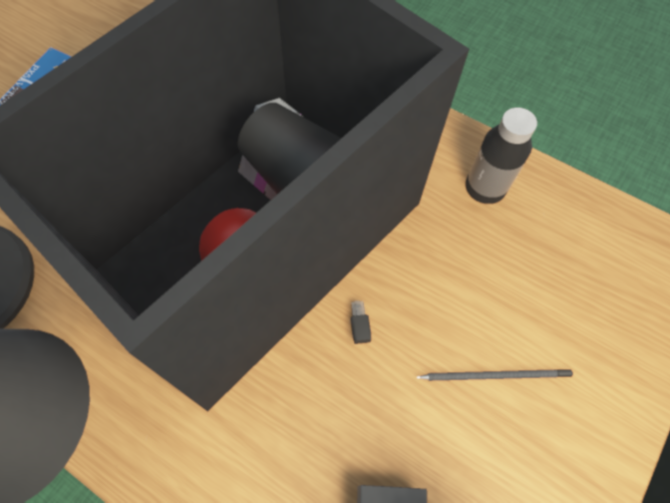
In the actual world, the bottle at x=502, y=157 is how far from the pen at x=498, y=374?
approx. 7.9 inches
Tell me how far into the scene the pen at x=498, y=374 sits, measured from the camera.
approx. 19.9 inches
What depth does the camera see the spot at x=86, y=255 at?
approx. 20.3 inches
